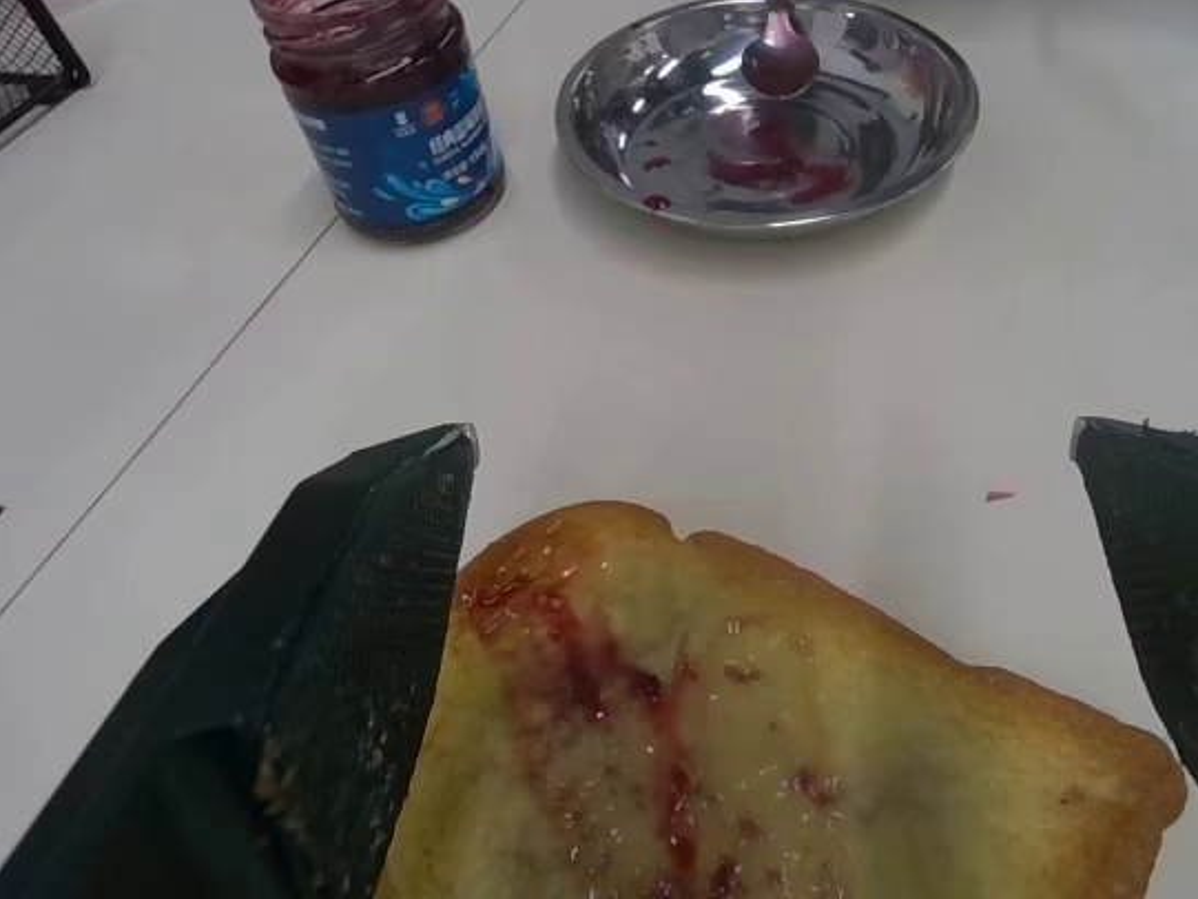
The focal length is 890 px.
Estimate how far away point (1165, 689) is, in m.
0.083
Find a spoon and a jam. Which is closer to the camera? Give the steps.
Spoon: at (782, 58), depth: about 33.0 cm
Jam: at (364, 25), depth: about 24.5 cm
Compare the depths: 24.5 < 33.0
Closer to the camera: jam
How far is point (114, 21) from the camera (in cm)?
43.2
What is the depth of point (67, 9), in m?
0.445
